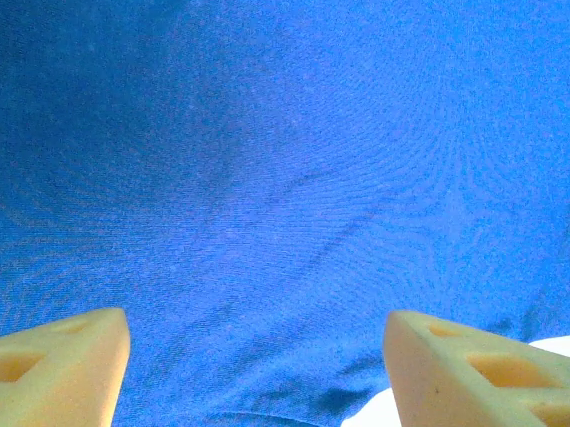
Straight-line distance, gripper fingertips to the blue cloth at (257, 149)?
3.7 inches
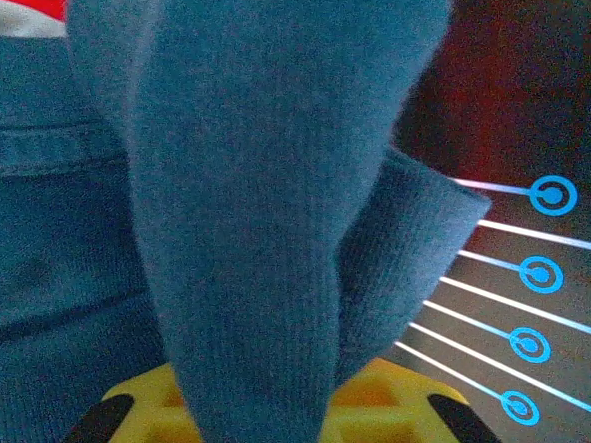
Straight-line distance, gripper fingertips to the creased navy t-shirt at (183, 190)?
2.1 inches
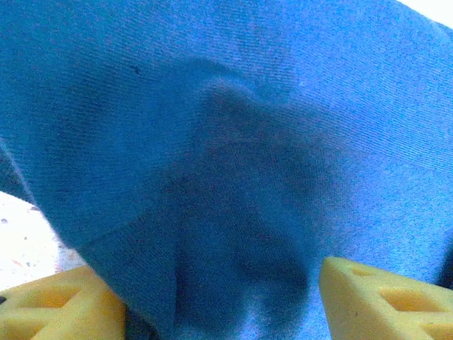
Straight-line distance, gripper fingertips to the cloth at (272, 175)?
1.4 inches
